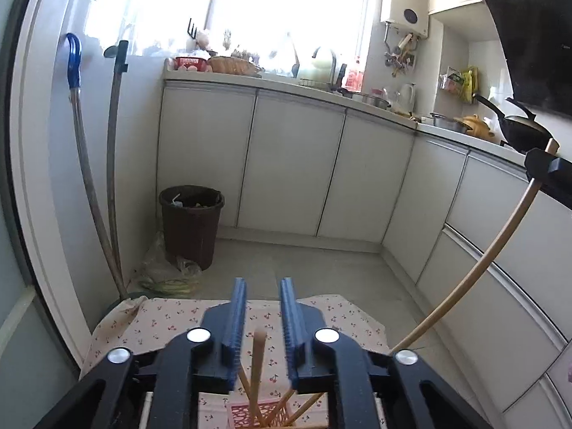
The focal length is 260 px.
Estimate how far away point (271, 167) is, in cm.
113.3
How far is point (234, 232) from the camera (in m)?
1.269
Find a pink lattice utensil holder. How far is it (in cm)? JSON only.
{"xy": [238, 412], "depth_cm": 25.6}
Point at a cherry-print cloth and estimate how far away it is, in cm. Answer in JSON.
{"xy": [142, 325], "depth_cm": 44.4}
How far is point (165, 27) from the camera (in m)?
0.744
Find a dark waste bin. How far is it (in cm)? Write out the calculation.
Location: (191, 226)
Edges: (162, 220), (216, 231)
Size in pixels = sqrt((216 - 162)^2 + (231 - 220)^2) = 55 px
Real size: about 21.3 cm
Distance = focal length * real size / size in pixels = 260 * 21.3 / 55 = 100.7 cm
